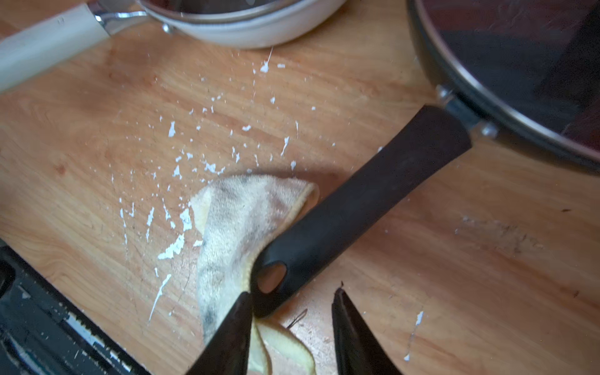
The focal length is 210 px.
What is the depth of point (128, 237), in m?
0.255
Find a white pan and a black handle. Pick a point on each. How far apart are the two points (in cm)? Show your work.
White pan: at (261, 24), depth ≈ 18.9 cm
Black handle: at (432, 141), depth ≈ 12.2 cm
Difference across the image ≈ 15.6 cm
Depth difference = 18.9 − 12.2 = 6.7 cm
Straight-line distance = √(difference across the image² + depth difference²) = √(15.6² + 6.7²) = 17.0 cm
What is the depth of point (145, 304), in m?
0.237
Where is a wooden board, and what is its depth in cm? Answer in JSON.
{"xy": [482, 254], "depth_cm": 18.9}
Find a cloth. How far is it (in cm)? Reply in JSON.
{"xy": [244, 208], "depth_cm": 19.4}
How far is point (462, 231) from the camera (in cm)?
19.4
